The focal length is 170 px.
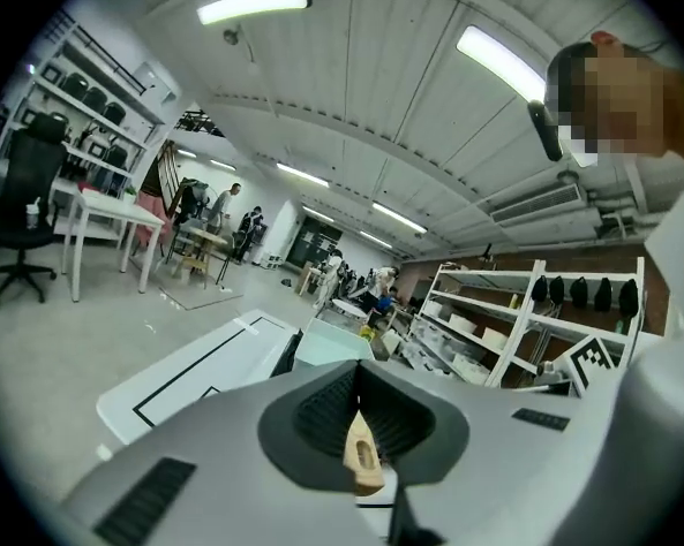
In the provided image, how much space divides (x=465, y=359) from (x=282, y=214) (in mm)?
5663

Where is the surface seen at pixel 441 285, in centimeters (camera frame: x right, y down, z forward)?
(201.3, 24.2, 321.4)

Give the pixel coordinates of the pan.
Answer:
(329, 344)

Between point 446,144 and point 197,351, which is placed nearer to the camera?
point 197,351

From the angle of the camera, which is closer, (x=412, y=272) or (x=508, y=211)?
(x=508, y=211)

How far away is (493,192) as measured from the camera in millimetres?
1795

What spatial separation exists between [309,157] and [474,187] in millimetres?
3161

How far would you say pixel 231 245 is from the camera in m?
2.685

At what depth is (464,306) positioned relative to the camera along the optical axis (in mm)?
2403

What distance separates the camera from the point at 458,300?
7.289ft

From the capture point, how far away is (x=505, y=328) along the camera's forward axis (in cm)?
165.8

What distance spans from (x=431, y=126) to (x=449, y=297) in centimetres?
240.1

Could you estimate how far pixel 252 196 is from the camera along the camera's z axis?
4796mm

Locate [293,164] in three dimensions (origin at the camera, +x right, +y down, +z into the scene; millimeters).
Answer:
(-1232, -2718, 3900)

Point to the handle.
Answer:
[362, 450]

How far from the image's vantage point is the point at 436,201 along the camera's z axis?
276.9 centimetres

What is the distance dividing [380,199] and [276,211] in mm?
3165

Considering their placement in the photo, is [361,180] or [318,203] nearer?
[361,180]

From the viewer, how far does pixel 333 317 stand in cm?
157.8
